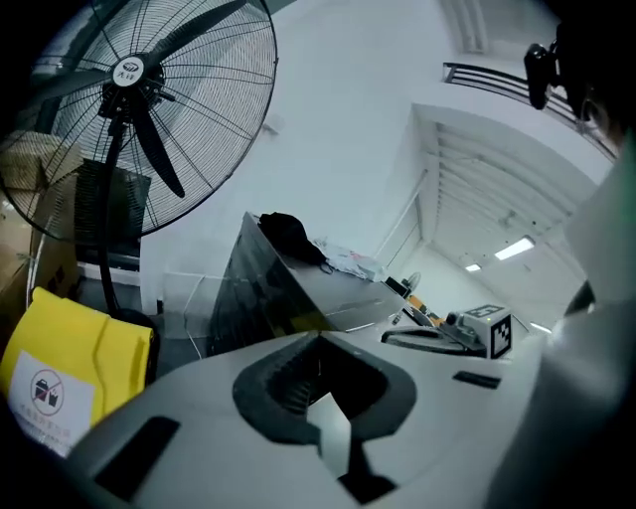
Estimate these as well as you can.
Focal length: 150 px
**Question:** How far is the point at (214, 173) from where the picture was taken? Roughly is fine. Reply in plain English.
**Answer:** Roughly 39 centimetres from the viewpoint.

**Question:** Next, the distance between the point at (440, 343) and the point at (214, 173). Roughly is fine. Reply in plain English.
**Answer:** approx 67 centimetres

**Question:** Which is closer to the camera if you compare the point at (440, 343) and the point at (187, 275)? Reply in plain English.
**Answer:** The point at (440, 343), it seems.

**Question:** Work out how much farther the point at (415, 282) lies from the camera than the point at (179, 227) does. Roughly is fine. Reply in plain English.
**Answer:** Just about 262 centimetres.

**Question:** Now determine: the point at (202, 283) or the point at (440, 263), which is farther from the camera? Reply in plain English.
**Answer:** The point at (440, 263) is further away.

